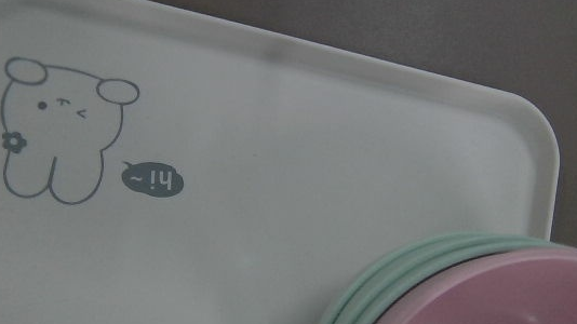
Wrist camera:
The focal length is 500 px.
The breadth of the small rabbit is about 4.8 cm.
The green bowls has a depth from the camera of 20.6 cm.
